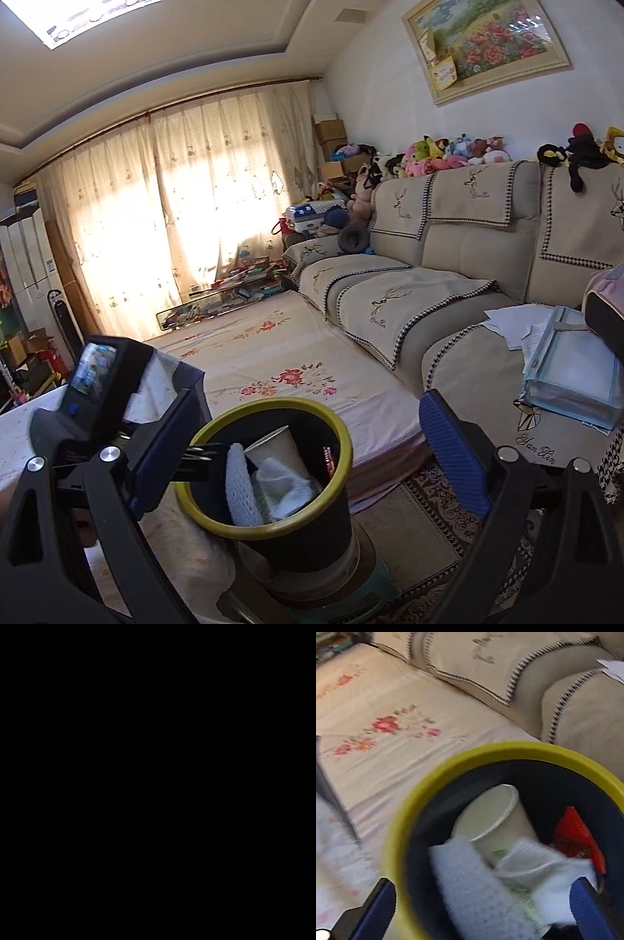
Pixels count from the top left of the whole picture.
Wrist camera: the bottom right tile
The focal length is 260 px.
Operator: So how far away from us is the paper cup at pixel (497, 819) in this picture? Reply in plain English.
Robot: Approximately 9.2 in.
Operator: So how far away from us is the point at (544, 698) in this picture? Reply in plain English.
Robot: Approximately 29.9 in.
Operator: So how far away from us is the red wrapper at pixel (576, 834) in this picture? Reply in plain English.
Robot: Approximately 10.0 in.
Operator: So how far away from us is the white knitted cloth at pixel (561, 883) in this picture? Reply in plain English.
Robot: Approximately 8.4 in.
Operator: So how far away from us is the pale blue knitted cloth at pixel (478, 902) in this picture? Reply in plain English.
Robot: Approximately 8.1 in.
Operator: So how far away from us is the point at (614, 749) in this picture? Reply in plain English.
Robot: Approximately 23.9 in.
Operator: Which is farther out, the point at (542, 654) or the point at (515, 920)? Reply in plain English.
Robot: Probably the point at (542, 654).
